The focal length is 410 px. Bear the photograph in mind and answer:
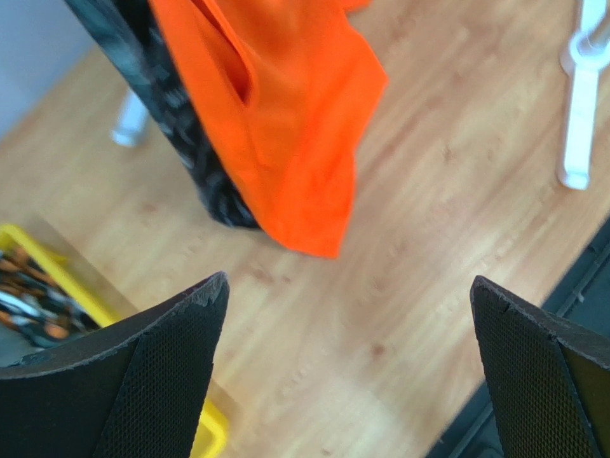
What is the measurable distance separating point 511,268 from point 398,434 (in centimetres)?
24.1

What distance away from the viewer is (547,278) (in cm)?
47.1

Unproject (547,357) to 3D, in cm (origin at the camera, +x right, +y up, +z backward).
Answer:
(5.3, -2.8, -8.5)

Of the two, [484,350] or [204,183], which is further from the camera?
[204,183]

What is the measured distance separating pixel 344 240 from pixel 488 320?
1.306 feet

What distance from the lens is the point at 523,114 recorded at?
513mm

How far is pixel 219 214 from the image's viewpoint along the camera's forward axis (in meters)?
0.494

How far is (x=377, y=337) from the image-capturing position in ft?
1.616

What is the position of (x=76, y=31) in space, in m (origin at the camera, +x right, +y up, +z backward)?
(-0.316, 0.276, -0.613)

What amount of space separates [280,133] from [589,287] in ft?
1.333

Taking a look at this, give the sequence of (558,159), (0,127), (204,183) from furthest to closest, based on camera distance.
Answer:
1. (0,127)
2. (558,159)
3. (204,183)

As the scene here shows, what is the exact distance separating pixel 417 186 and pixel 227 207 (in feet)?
0.773

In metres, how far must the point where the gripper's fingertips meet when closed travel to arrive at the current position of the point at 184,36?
0.201

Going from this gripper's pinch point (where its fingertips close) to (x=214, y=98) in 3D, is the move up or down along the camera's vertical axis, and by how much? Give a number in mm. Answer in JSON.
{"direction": "up", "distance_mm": 116}

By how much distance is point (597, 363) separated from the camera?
0.068 metres

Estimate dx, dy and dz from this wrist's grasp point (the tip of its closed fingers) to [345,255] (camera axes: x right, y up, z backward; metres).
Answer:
(0.037, -0.013, -0.369)

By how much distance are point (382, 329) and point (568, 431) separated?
1.402ft

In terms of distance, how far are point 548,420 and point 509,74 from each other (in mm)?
553

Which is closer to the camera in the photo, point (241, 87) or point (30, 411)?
point (30, 411)

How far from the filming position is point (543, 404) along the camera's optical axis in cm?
8.7

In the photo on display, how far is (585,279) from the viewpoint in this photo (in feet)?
1.522

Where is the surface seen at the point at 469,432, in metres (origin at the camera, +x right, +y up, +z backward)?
(0.192, -0.238, -0.458)

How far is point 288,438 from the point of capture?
1.601 ft

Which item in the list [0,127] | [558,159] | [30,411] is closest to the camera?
[30,411]

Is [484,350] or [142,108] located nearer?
[484,350]

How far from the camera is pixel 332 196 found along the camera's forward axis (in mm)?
525

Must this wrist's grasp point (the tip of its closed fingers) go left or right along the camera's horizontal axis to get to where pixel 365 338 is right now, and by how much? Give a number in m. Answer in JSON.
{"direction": "right", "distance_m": 0.058}
